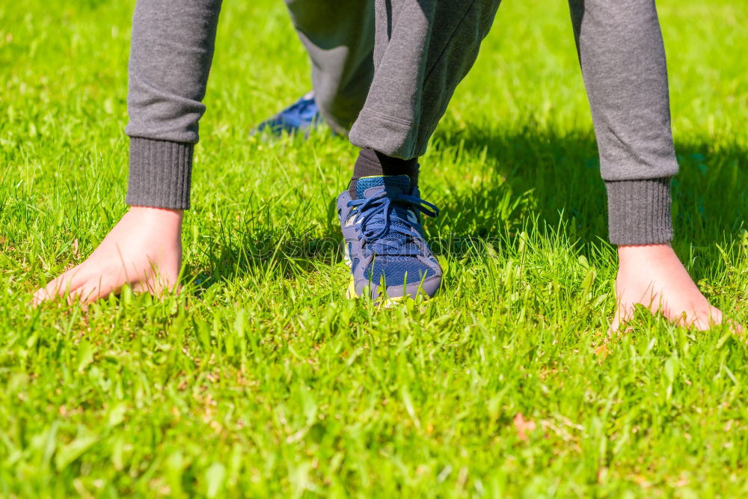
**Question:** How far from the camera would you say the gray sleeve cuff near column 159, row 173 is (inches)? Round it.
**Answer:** 42

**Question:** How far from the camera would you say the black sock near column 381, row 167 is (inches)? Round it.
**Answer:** 49

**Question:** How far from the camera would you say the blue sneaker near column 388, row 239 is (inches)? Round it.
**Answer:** 47

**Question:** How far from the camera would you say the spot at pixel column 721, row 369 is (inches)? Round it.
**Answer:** 41

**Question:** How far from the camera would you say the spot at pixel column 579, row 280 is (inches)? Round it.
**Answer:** 47

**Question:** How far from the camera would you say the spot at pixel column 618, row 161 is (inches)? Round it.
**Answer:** 43

